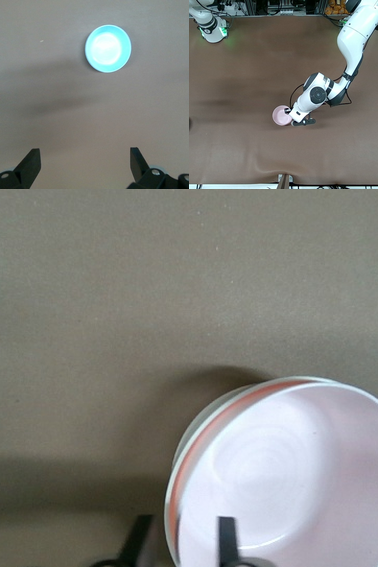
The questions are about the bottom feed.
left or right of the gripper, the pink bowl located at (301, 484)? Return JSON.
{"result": "right"}
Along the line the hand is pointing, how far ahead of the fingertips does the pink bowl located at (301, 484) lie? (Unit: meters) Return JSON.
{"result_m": 0.053}
